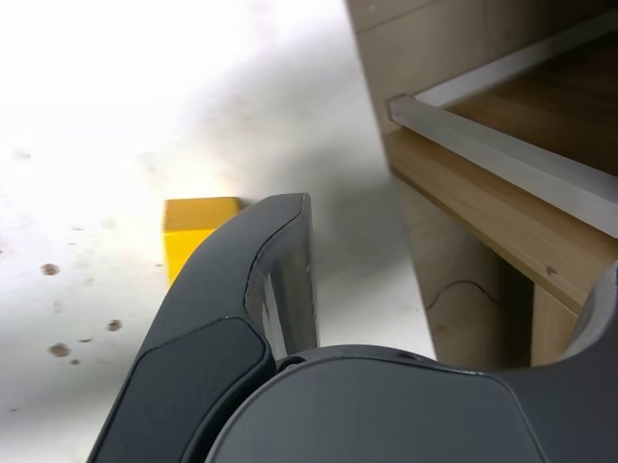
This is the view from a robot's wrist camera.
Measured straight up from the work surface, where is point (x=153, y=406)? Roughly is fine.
17 cm
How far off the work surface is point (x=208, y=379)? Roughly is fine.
17 cm
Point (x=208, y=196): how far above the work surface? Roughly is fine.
0 cm
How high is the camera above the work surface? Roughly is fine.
22 cm
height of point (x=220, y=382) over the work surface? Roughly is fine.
17 cm
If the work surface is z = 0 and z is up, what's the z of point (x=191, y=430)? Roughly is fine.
18 cm
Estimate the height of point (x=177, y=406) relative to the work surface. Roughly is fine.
17 cm
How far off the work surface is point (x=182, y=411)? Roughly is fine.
17 cm
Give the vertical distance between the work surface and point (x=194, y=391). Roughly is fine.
17 cm
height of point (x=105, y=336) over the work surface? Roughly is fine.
0 cm
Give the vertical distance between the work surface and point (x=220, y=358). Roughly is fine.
17 cm
